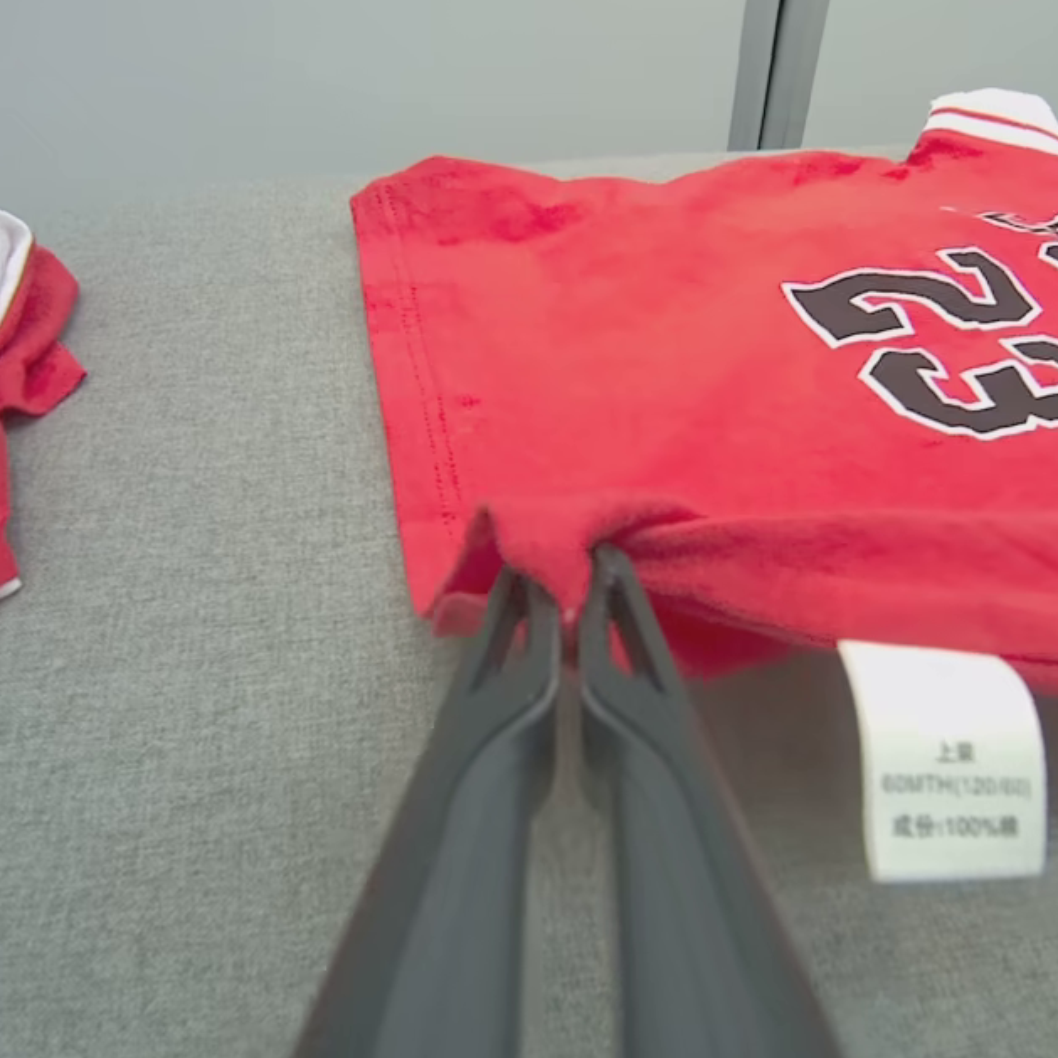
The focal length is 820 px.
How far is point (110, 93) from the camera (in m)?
0.673
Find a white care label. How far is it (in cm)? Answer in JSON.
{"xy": [944, 762], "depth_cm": 10.6}
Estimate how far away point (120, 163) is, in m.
0.711
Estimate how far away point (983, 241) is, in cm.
30.0
